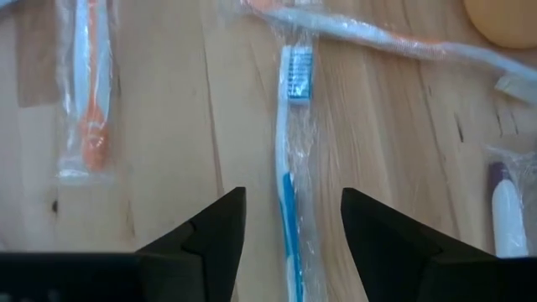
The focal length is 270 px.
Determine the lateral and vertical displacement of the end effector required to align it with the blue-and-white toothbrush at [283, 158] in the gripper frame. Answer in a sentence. Move 0.3 cm to the left and 0.4 cm up.
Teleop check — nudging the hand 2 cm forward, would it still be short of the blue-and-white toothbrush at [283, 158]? yes
